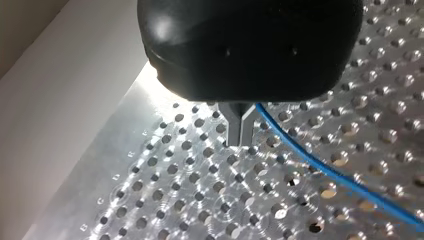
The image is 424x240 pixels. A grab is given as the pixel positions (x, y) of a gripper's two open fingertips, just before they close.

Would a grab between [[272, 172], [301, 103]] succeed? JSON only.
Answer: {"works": true}

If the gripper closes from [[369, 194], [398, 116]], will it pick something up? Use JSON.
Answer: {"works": false, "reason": "slips"}

